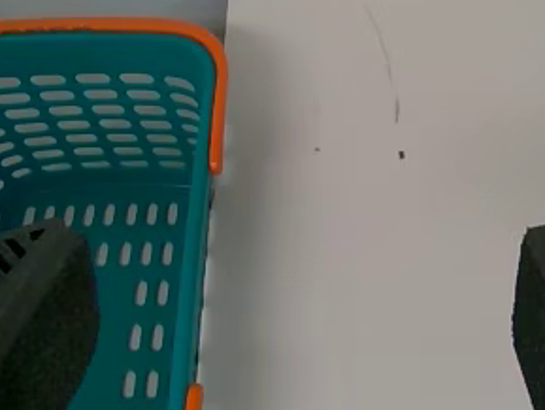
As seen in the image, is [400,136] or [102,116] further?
[102,116]

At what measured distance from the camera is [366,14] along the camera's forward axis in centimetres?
55.8

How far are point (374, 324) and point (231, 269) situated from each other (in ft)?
0.33

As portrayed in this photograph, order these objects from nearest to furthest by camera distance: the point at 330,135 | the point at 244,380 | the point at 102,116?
the point at 244,380 < the point at 330,135 < the point at 102,116

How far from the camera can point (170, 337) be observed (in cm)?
60.5

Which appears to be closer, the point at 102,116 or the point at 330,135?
the point at 330,135

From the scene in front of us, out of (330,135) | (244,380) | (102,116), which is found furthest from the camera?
(102,116)

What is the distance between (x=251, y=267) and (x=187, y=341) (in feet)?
0.32

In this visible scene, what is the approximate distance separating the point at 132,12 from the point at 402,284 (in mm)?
414

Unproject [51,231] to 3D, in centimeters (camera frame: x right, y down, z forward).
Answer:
(-3.3, 0.4, 11.5)

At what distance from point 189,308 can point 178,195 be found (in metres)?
0.25

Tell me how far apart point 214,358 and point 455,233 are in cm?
17.2

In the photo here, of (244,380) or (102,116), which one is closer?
(244,380)

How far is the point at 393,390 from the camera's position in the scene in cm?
43.7

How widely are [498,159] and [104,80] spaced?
29.8cm

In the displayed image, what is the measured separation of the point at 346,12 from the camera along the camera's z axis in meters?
0.56

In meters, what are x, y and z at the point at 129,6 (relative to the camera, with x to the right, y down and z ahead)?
(-0.136, -0.191, 0.719)

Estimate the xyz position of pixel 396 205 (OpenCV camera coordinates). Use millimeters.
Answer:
(84, 0, 487)

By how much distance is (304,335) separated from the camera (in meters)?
0.46

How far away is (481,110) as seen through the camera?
509mm

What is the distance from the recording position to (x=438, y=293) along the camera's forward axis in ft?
1.50

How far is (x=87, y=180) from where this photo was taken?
67.1 cm

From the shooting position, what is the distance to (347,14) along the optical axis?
560 mm
